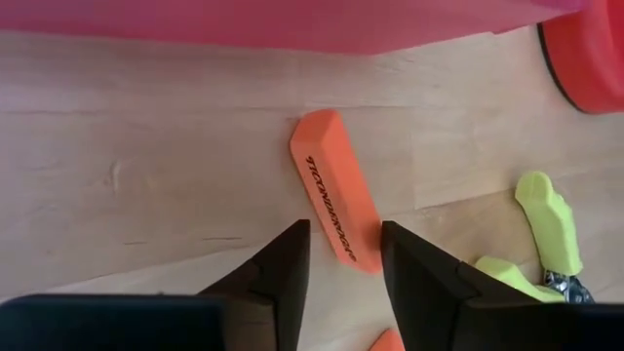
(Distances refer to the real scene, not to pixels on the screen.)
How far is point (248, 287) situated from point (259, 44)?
0.077 metres

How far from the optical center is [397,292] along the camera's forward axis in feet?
0.291

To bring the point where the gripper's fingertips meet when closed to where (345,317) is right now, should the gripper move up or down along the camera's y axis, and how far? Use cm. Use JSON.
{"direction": "down", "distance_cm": 3.9}

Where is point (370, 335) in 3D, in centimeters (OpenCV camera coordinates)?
(2.4, 7.0, 13.9)

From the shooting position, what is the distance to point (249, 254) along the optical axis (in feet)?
0.365

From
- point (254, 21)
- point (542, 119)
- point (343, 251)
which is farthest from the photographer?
point (542, 119)

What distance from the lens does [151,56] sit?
93 mm

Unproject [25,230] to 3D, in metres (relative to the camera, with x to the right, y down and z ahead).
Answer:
(-0.076, 0.014, 0.082)

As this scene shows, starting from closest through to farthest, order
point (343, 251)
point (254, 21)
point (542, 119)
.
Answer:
point (254, 21), point (343, 251), point (542, 119)

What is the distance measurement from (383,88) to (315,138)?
5.0 cm

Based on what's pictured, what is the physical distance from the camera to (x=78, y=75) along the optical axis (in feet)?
0.279

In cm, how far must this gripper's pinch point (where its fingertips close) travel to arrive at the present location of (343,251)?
1.0

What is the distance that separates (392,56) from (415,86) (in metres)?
0.018

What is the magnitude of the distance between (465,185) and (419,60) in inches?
2.65

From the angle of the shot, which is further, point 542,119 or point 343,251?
point 542,119

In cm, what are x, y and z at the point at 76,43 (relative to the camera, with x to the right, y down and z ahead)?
(-6.4, -3.7, 8.4)

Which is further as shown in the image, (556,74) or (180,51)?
(556,74)

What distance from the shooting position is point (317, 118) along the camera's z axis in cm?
10.8

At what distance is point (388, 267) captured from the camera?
95mm

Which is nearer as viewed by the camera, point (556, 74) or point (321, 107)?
point (321, 107)

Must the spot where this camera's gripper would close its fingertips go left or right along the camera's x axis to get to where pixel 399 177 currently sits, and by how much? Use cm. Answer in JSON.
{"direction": "right", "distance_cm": 2.7}

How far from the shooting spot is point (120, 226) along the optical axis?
92 millimetres

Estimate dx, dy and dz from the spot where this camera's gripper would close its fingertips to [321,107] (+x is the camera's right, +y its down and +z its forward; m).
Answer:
(-0.008, -0.046, 0.010)

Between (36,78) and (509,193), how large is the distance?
21.1cm

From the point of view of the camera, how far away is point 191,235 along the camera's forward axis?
0.102m

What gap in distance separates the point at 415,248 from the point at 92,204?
9.0 cm

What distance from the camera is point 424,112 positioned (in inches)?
5.70
